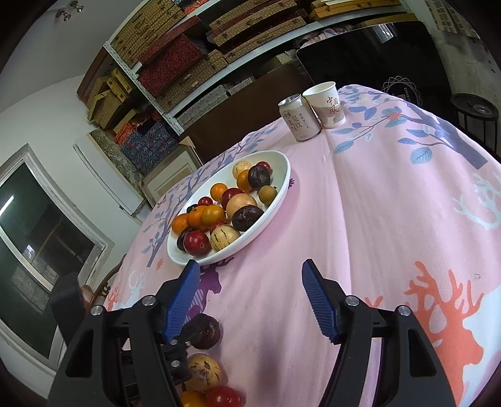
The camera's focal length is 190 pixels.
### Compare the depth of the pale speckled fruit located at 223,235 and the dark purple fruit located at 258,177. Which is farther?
the dark purple fruit

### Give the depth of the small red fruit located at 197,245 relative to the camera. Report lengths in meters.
0.268 m

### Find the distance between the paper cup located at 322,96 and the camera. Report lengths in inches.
11.4 in

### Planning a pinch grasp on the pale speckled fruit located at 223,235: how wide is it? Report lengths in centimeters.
3.5 cm

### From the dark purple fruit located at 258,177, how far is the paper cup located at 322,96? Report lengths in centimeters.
19.8 cm

